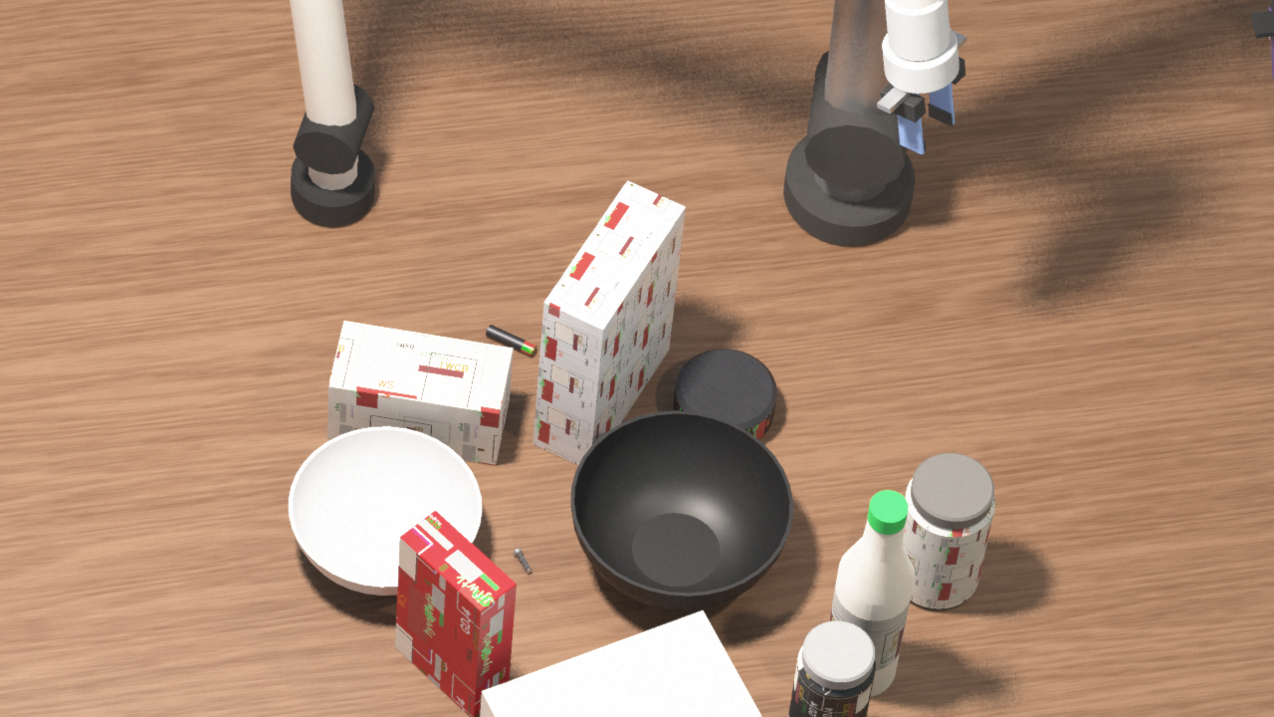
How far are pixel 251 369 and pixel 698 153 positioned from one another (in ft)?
1.48

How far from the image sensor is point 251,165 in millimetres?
4121

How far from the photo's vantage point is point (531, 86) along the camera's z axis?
4.19 meters

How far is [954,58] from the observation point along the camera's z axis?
3.77m

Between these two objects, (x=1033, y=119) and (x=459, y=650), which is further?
(x=1033, y=119)

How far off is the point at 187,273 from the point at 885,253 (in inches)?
23.56

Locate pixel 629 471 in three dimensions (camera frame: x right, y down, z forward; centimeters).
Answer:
(-0.6, 9.3, 392.4)

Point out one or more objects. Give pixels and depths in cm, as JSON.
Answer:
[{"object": "box", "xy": [453, 611], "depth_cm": 371.7}, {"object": "can", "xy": [728, 389], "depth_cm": 397.0}]

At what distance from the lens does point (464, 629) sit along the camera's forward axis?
372.0cm

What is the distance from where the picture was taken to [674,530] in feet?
12.87

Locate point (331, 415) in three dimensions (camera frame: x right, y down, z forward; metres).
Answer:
(-0.251, 0.047, 3.930)

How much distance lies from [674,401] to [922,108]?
0.36m

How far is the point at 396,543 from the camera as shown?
3897mm

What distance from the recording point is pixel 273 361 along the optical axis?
4.00 m

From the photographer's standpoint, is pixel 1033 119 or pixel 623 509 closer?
pixel 623 509

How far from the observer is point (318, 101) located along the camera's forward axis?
3.97 meters

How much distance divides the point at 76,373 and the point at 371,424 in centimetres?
25.7
